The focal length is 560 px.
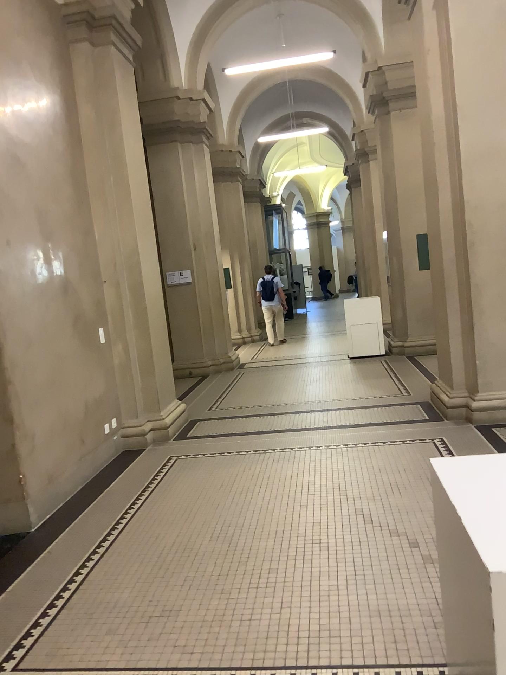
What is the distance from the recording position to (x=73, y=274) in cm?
493

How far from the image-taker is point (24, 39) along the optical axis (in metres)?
4.33

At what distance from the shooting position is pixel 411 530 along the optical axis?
10.5ft

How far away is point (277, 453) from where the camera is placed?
4.87 m

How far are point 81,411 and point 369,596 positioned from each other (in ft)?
9.92

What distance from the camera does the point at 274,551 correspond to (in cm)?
315

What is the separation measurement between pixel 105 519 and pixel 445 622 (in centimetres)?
286

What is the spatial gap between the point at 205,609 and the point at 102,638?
1.57 feet

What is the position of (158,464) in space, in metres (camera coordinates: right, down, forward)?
(-0.82, 1.18, 4.93)

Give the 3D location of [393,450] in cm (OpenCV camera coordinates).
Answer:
(115, 99, 458)

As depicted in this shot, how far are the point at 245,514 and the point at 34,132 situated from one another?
333 centimetres

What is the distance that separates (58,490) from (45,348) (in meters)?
1.10

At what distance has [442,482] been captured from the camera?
1.40 m

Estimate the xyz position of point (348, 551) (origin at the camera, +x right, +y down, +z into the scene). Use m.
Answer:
(0.52, 1.20, 3.06)

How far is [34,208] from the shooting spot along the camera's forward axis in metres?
4.29

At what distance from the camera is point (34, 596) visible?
295 centimetres

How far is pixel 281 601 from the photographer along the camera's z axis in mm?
2664
